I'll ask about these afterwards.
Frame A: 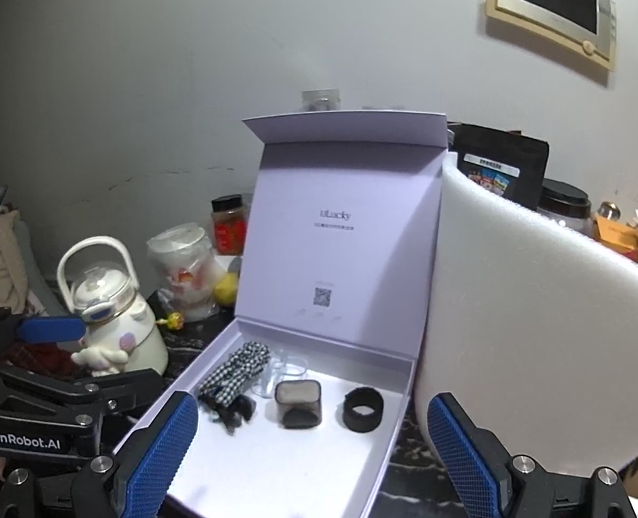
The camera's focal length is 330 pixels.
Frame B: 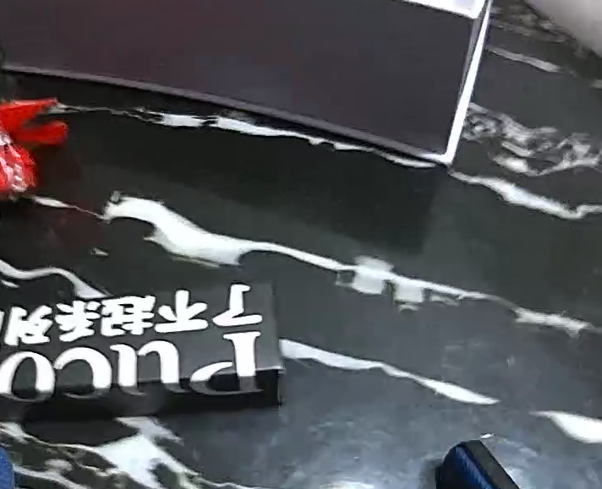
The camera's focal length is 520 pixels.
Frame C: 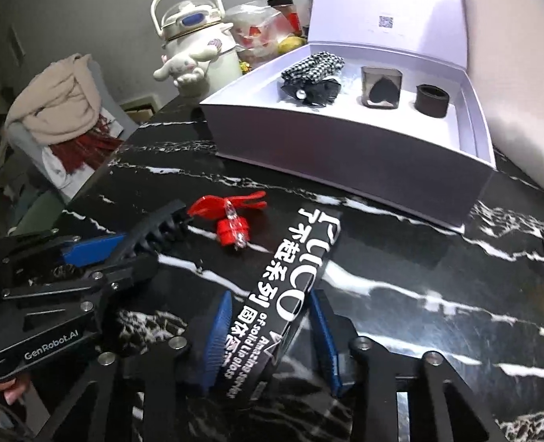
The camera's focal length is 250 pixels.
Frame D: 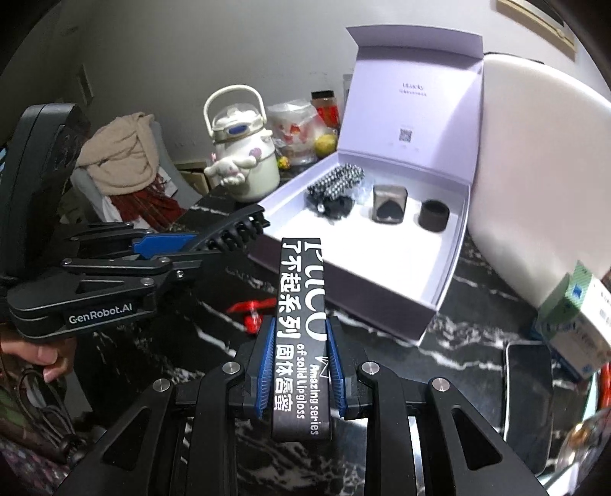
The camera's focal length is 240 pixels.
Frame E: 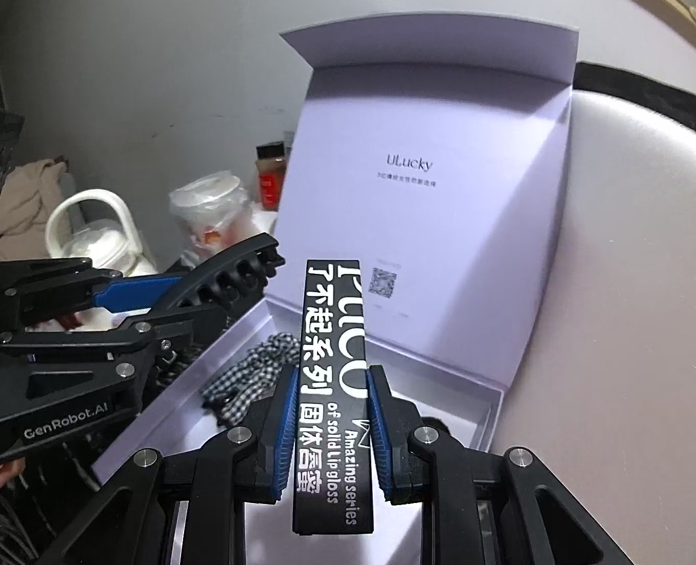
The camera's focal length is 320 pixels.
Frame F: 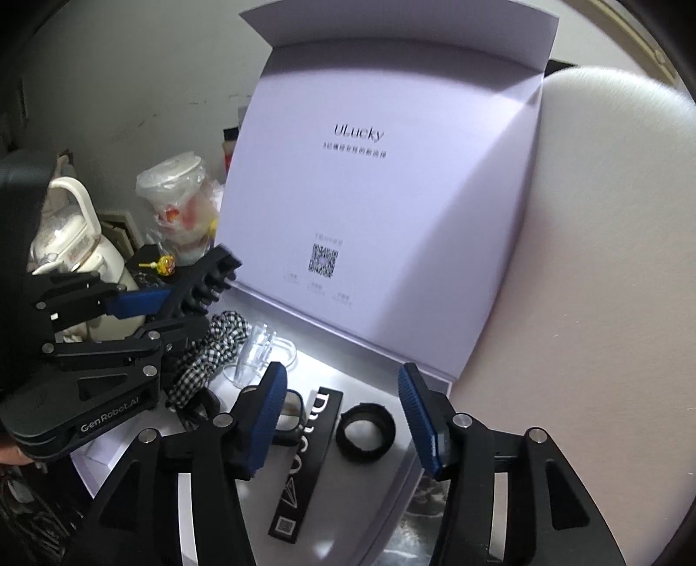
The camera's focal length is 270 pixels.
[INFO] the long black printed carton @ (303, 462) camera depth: 14.9 cm.
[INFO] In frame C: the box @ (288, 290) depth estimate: 11.4 cm.
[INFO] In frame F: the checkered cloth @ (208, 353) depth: 18.4 cm.
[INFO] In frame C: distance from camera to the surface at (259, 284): 11.7 cm.
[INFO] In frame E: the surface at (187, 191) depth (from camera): 32.1 cm.
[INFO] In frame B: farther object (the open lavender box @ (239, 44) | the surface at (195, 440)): The open lavender box @ (239, 44).
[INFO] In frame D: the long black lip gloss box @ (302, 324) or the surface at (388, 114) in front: The long black lip gloss box @ (302, 324).
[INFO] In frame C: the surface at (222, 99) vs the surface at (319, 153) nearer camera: The surface at (319, 153).
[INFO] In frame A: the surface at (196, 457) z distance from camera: 27.1 cm.
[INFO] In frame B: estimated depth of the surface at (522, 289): 14.7 cm.
